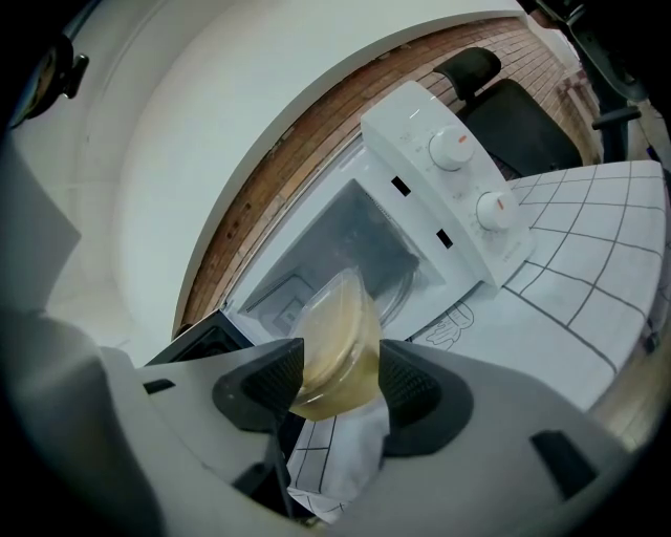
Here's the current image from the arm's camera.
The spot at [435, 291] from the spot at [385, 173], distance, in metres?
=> The spot at [385, 173] lies at a distance from the spot at [435, 291] of about 0.158 metres.
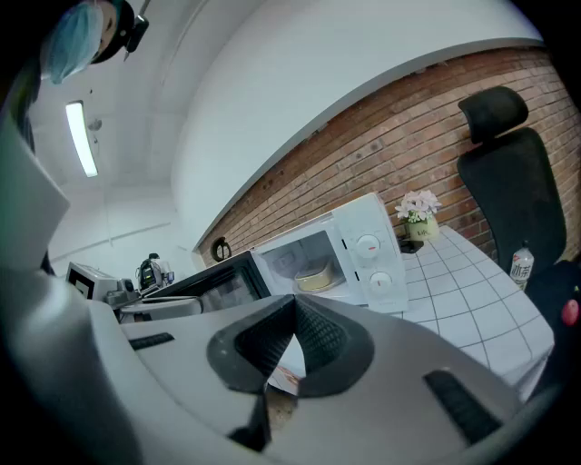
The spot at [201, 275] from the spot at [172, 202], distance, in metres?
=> The spot at [172, 202] lies at a distance from the spot at [201, 275] of about 3.251 metres.
